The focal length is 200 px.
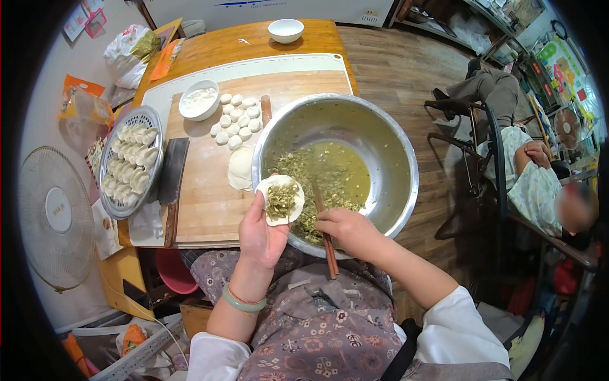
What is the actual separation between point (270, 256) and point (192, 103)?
19.61 inches

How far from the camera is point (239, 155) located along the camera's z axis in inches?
18.41

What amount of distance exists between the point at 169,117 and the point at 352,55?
136.3 cm

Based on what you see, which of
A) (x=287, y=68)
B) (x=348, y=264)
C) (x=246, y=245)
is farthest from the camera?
(x=287, y=68)

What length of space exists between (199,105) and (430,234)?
1334mm

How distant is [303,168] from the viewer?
0.46 m

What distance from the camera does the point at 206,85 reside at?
1.455ft

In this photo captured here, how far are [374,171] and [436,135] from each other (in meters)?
1.12

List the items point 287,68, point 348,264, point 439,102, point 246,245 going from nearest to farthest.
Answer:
point 246,245 → point 348,264 → point 287,68 → point 439,102

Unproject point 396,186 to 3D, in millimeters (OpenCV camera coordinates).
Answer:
(189, -1, 435)

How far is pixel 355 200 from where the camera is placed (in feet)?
1.59

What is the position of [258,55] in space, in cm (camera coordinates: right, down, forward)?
(-20.8, -47.2, 56.3)

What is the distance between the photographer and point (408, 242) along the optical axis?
3.310 ft

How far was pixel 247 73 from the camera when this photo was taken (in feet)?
1.76

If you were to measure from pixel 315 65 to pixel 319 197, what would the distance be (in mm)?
458

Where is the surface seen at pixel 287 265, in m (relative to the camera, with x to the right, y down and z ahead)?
(-0.069, 0.188, 0.440)

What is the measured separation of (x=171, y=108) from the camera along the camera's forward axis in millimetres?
471

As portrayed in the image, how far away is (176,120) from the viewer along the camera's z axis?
0.47 metres

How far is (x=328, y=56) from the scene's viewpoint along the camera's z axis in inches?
23.20

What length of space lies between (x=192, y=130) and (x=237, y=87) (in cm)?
18.8

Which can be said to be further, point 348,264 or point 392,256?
point 348,264

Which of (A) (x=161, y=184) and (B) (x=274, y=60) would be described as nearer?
(A) (x=161, y=184)

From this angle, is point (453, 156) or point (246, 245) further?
point (453, 156)
